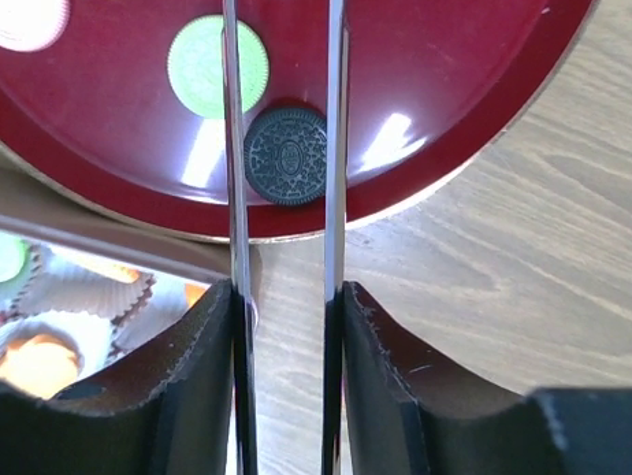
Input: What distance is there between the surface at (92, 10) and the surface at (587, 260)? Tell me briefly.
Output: approx 10.6 inches
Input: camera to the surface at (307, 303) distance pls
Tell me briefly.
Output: The surface at (307, 303) sits about 11.3 inches away.
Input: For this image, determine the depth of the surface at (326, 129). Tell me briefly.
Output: Around 9.3 inches.
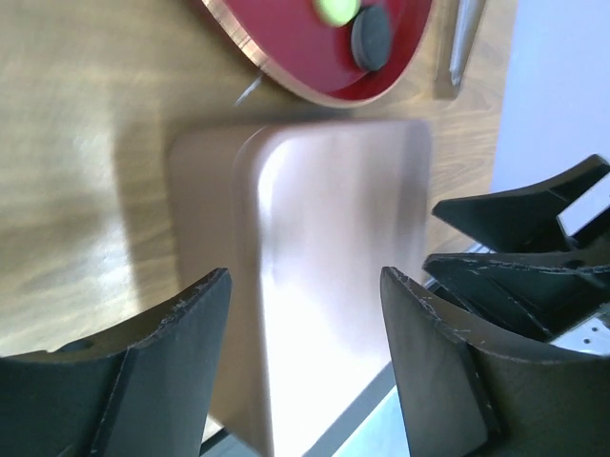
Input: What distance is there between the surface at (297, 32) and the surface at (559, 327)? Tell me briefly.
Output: approx 9.4 inches
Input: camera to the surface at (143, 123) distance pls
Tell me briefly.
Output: The surface at (143, 123) sits about 6.8 inches away.
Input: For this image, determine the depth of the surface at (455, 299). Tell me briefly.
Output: Around 9.6 inches.
